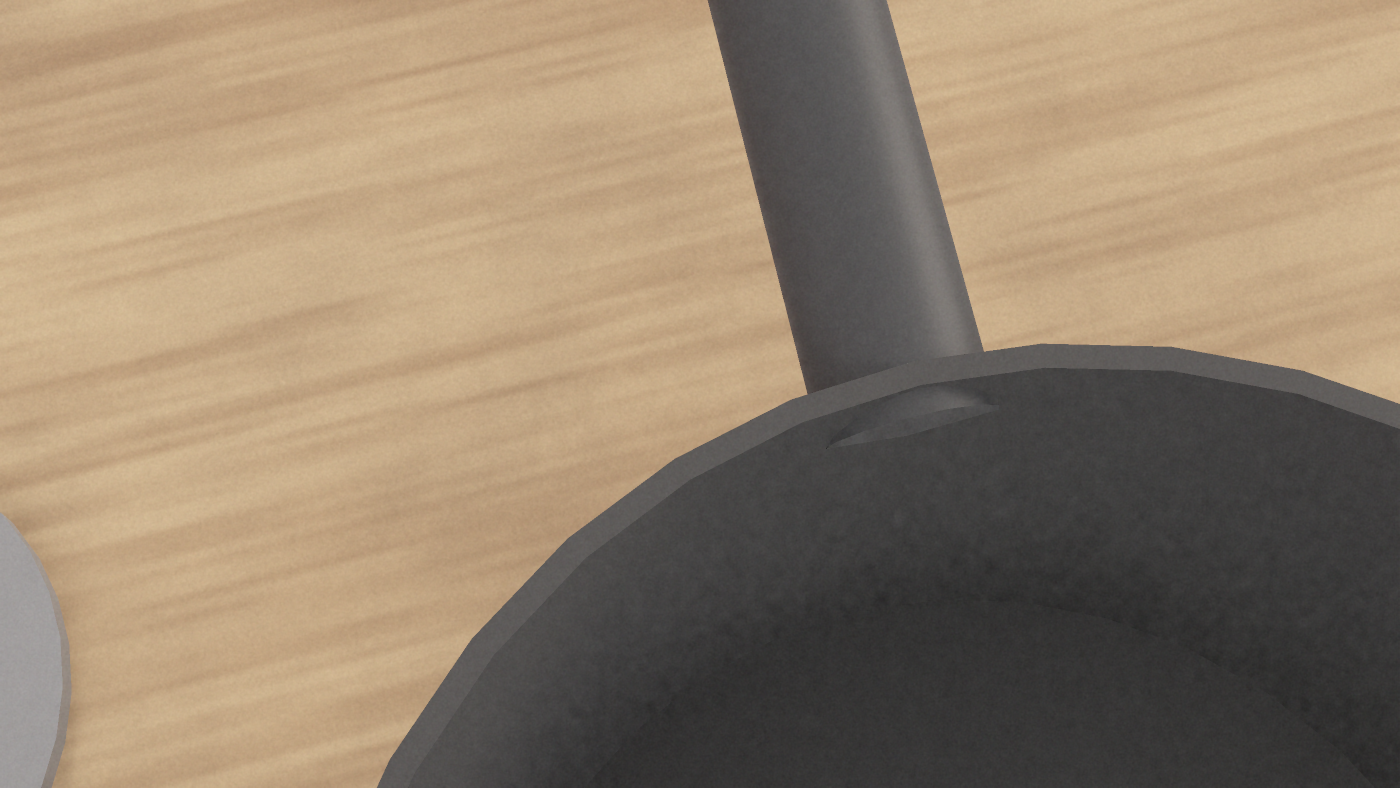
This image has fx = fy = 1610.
Less than 16 inches from the camera: is that where the spot at <1222, 359> is? (yes/no) Answer: Yes.
What's the camera depth reading for the spot at <626, 738>? Measure in inches. Answer: 10.1
What's the camera depth reading for the spot at <614, 516>? Measure in inches. Answer: 6.9
Depth reading at the spot at <633, 433>? Measure in inches. Answer: 11.1
I want the one farther from the camera, the spot at <1224, 501> or the spot at <602, 504>. Answer: spot at <602, 504>
